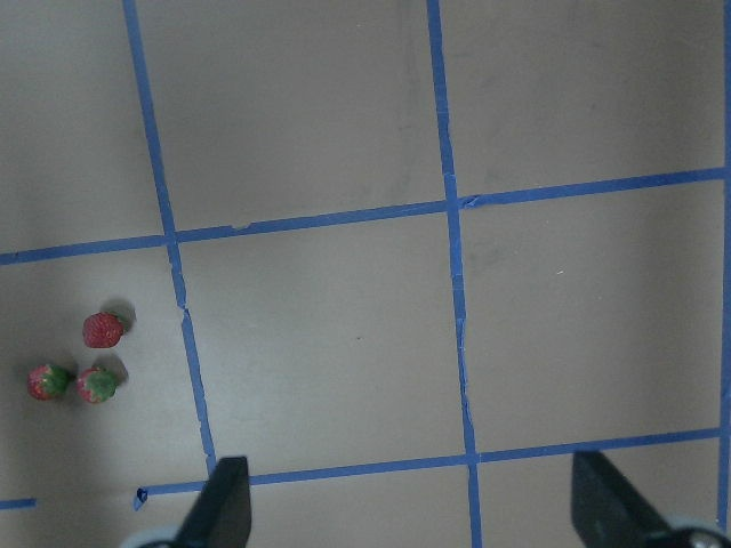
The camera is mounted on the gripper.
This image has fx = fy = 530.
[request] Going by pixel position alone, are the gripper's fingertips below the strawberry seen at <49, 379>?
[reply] Yes.
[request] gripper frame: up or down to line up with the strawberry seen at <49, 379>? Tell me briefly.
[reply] Shift down.
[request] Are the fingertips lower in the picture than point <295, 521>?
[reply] No.
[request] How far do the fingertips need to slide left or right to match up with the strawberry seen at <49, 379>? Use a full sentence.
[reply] Measured left/right from the fingertips, the strawberry seen at <49, 379> sits 29.0 cm left.
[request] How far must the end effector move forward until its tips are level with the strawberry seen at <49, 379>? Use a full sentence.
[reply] Along where the gripper points, the separation between its tips and the strawberry seen at <49, 379> is 28.8 cm.
